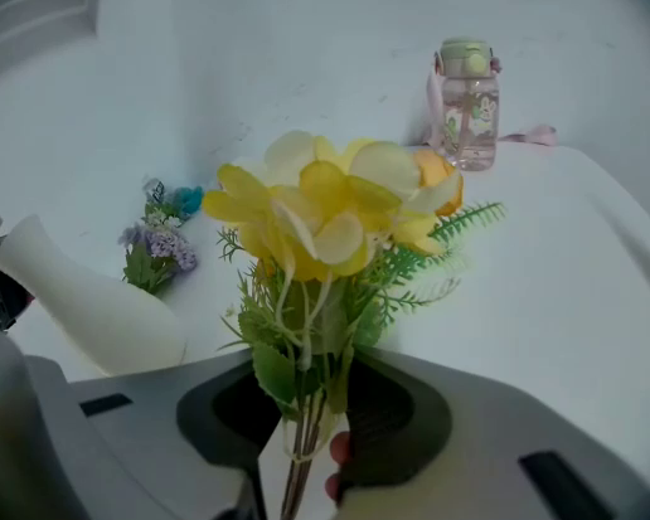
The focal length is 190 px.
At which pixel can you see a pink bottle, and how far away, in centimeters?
x=466, y=106, 16.8cm
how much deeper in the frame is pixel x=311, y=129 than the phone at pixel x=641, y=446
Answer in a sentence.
I can't spot any phone.
